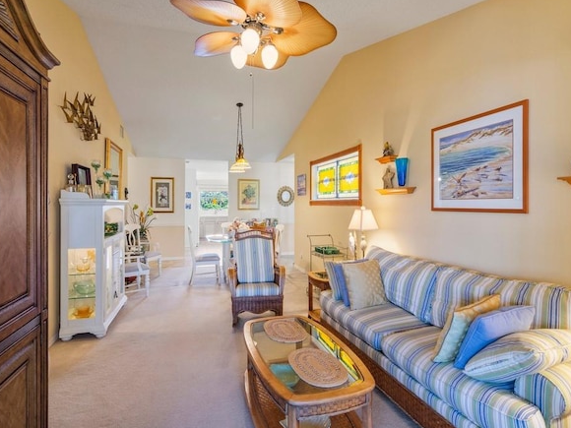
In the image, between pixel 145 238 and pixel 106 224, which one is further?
pixel 145 238

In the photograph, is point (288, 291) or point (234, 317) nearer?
point (234, 317)

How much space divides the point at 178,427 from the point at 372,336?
1430 millimetres

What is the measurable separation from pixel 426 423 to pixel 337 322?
1108mm

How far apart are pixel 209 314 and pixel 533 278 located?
320 centimetres

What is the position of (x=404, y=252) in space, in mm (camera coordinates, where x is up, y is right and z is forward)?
(-424, 1297, 3356)

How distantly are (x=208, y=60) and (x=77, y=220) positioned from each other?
9.04 feet

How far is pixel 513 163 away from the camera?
2.28m

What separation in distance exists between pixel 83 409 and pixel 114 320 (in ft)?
5.38

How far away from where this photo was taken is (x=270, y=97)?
5.19 metres

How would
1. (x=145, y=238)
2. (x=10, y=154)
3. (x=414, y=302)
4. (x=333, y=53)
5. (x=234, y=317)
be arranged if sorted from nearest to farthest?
(x=10, y=154), (x=414, y=302), (x=234, y=317), (x=333, y=53), (x=145, y=238)

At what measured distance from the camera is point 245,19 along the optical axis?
6.40ft

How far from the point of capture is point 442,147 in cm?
285

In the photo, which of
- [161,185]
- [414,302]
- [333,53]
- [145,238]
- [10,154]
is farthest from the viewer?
[161,185]

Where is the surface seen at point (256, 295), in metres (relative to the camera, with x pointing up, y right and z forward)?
(-0.92, -0.33, 3.38)

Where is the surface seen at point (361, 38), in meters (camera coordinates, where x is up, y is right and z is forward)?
(2.03, 0.88, 3.55)

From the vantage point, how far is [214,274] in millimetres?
5743

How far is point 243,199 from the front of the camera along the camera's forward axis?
7.76 m

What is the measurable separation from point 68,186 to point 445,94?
12.6 ft

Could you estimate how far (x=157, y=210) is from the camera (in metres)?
7.25

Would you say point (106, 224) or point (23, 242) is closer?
point (23, 242)

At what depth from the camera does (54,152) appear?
294 cm

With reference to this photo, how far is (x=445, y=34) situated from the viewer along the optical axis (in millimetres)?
2793
